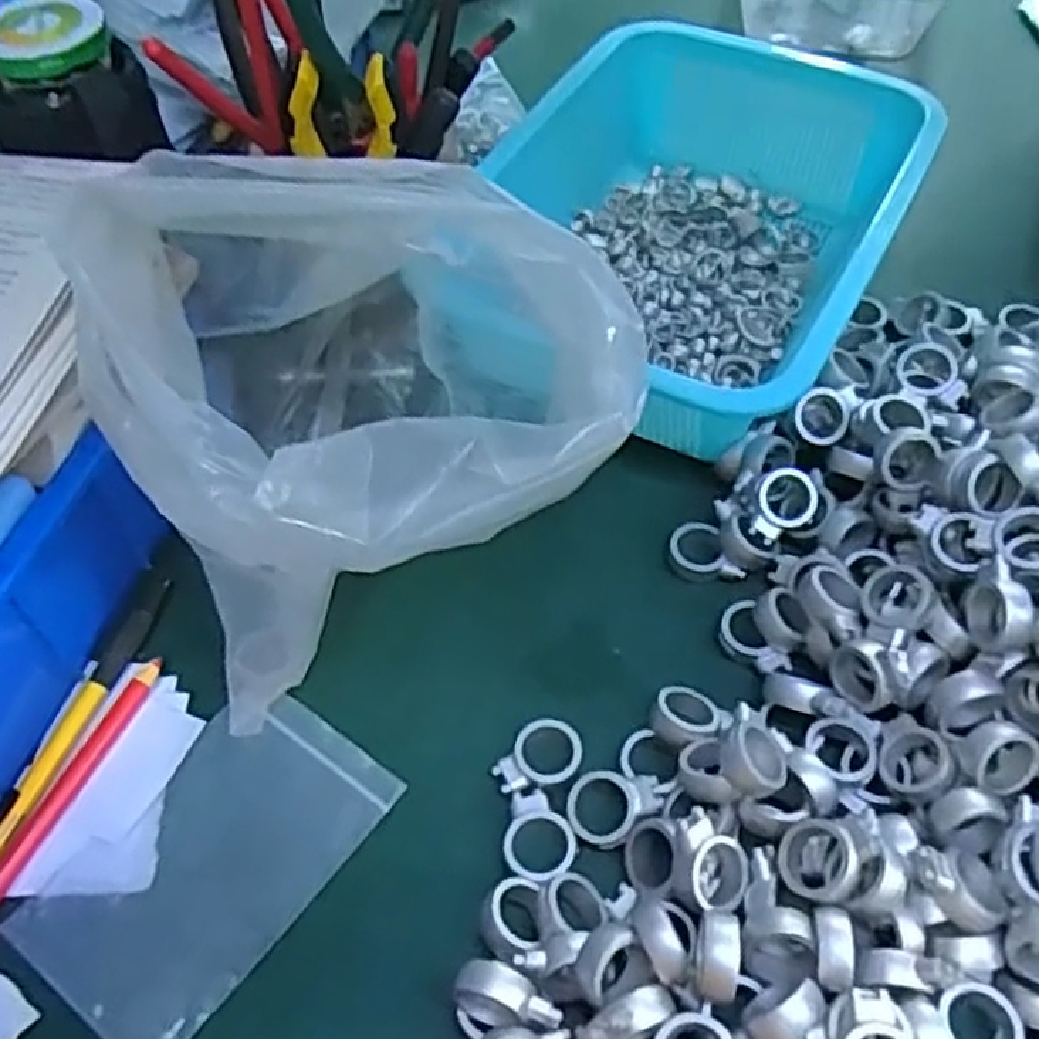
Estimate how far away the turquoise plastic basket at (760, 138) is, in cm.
50.3
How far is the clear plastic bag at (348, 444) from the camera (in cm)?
35.6
